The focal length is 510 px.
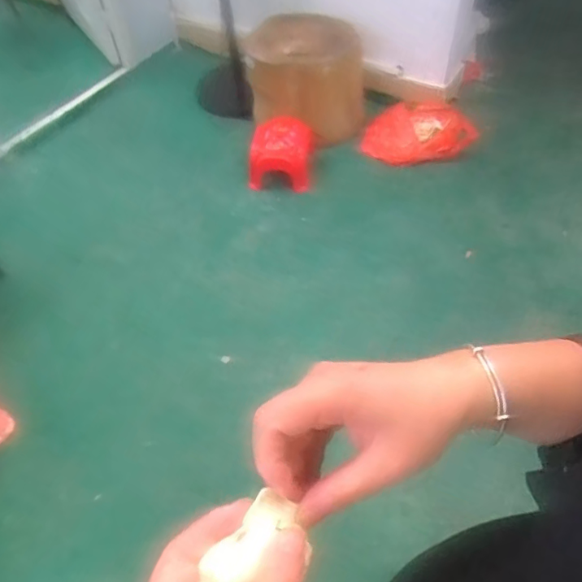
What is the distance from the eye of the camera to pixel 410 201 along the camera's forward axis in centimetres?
188.4

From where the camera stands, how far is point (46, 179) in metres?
1.982

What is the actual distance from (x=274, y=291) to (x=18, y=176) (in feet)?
3.647

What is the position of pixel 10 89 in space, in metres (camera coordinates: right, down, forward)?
(-1.156, -0.831, 2.100)

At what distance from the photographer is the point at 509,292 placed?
1.641m

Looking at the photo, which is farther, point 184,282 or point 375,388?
point 184,282

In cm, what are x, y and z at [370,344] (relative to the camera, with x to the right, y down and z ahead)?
(25.6, 17.2, 164.8)

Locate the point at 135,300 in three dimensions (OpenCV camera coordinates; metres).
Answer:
(-0.504, 0.030, 1.651)

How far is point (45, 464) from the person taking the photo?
1353mm

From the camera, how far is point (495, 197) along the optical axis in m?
1.886

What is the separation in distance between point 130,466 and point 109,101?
1597mm

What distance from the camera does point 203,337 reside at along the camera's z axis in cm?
165.9

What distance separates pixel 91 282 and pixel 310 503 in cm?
156.8

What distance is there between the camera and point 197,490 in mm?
1378

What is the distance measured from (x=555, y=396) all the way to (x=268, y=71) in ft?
5.852

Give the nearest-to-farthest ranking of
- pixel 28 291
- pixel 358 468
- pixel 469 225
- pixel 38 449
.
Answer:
1. pixel 358 468
2. pixel 38 449
3. pixel 28 291
4. pixel 469 225

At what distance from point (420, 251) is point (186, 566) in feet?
5.203

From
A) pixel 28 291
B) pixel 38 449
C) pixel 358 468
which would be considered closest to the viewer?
pixel 358 468

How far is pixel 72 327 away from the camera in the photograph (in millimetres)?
1528

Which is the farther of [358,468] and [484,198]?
[484,198]

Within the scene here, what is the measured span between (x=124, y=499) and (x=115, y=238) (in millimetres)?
896

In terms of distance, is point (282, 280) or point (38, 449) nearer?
point (38, 449)

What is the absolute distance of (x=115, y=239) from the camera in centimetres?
181.5
